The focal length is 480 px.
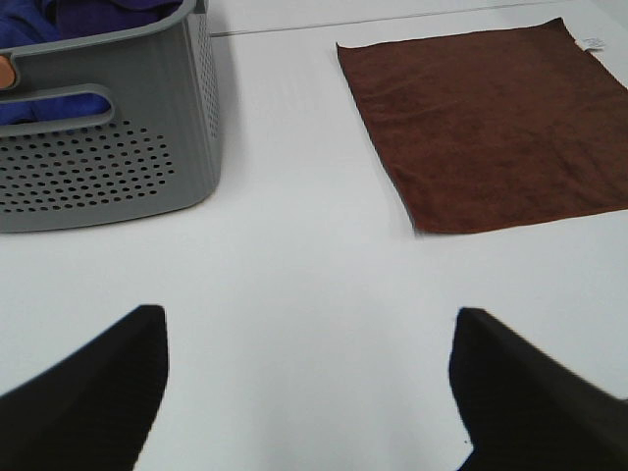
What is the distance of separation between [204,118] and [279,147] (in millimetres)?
133

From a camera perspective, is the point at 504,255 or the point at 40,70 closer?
the point at 40,70

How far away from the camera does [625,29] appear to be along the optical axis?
2.275 feet

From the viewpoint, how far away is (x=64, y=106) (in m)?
0.367

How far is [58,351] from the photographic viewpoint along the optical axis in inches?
15.03

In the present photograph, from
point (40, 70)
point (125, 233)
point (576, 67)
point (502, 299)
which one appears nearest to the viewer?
point (40, 70)

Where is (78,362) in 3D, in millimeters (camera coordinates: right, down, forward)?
(-42, 27, 88)

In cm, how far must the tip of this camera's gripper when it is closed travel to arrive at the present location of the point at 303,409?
25.7

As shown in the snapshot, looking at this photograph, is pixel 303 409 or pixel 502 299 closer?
pixel 303 409

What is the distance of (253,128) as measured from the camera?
558mm

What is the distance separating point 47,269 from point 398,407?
1.050ft

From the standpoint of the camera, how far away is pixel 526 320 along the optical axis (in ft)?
1.310

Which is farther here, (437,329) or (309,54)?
(309,54)

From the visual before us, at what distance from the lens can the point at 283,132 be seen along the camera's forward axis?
552mm

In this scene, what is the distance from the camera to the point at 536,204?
48.0 centimetres

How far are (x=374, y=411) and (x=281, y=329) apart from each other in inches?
3.75

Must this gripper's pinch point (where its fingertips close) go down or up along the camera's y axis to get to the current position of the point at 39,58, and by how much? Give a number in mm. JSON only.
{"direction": "up", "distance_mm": 132}

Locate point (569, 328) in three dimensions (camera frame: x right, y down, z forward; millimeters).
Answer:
(208, 92, 395)

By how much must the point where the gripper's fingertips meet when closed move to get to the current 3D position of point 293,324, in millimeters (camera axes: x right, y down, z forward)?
(-15, 59, 276)

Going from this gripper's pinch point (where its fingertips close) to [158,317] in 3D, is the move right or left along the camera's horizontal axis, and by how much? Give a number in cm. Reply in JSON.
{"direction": "left", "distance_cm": 3.5}

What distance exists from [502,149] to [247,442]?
39.2cm

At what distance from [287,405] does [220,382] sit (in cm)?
5.4

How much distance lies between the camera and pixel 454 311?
404 millimetres

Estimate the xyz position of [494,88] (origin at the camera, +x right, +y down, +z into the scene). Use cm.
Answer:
(22.5, -15.5, 60.4)

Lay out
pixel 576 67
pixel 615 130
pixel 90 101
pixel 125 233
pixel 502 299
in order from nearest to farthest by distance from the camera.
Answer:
pixel 90 101
pixel 502 299
pixel 125 233
pixel 615 130
pixel 576 67

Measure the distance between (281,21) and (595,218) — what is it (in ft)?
1.621

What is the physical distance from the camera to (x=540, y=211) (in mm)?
474
